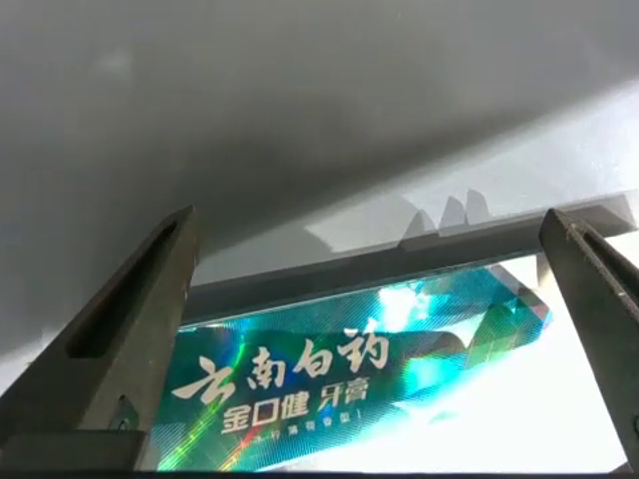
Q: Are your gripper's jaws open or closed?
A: The jaws are open, with a wide gap between them.
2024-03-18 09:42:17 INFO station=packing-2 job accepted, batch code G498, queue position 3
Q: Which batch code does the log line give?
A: The log line gives the batch code G498.
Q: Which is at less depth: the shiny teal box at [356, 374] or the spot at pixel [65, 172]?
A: The shiny teal box at [356, 374]
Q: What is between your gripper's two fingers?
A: A shiny box with Chinese writing on it lies between the fingers, though it isn't clear whether they are touching it.
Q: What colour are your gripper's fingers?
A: The gripper's fingers are dark grey, close to black.
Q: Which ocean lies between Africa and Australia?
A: The Indian Ocean lies between Africa and Australia.
